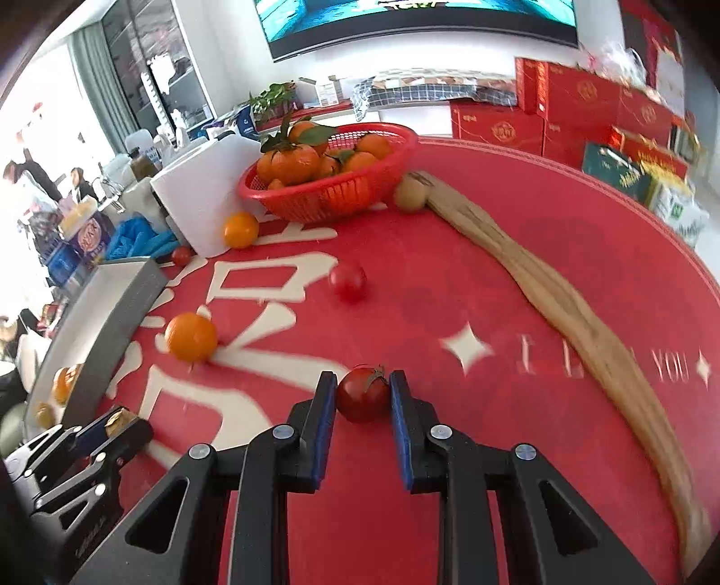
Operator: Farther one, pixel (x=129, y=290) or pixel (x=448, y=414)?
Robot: pixel (x=129, y=290)
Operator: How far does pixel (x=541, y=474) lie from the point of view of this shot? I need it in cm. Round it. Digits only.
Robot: 5
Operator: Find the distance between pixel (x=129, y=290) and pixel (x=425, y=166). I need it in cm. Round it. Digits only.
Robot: 32
